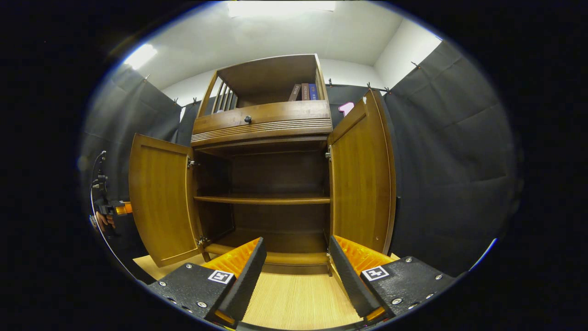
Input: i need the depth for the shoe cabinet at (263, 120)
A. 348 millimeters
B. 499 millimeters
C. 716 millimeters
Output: B
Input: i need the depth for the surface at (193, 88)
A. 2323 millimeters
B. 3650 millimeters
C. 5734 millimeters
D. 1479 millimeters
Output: D
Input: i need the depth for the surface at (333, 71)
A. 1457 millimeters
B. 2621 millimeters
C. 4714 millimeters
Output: A
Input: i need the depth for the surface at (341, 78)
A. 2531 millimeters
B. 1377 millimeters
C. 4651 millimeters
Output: B
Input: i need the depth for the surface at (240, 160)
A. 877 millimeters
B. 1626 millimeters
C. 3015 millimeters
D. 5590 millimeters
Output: A
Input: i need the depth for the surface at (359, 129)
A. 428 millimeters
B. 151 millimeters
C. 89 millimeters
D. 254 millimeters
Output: D
